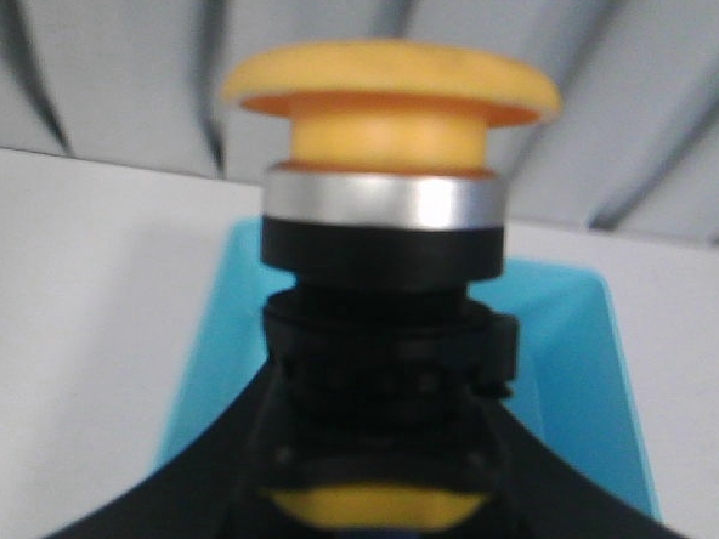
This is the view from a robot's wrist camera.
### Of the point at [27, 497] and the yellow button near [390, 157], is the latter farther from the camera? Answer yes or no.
no

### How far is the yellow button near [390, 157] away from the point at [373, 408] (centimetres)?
roughly 2.9 cm

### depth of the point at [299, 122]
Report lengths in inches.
roughly 2.9 in

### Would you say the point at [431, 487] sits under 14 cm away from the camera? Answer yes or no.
yes

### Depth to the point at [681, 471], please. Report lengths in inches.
roughly 16.3 in

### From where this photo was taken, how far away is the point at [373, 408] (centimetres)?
roughly 6.9 cm

